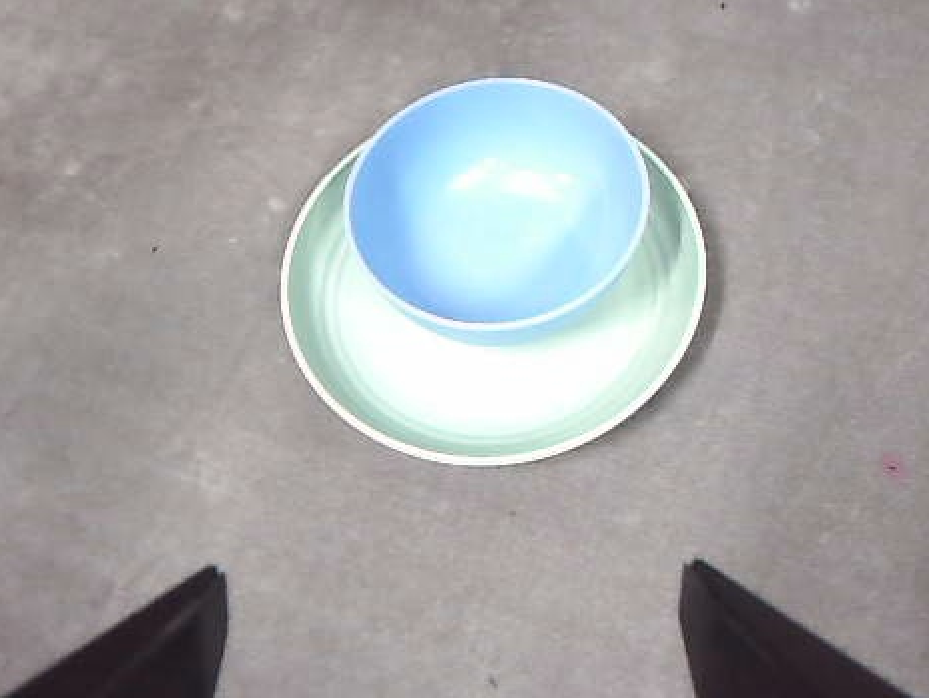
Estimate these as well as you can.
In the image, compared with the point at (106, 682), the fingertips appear higher.
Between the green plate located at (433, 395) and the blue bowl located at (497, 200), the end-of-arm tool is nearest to the green plate.
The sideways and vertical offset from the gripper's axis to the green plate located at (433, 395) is 0.9 cm left and 9.0 cm down.
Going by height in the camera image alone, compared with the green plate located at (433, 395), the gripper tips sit lower.
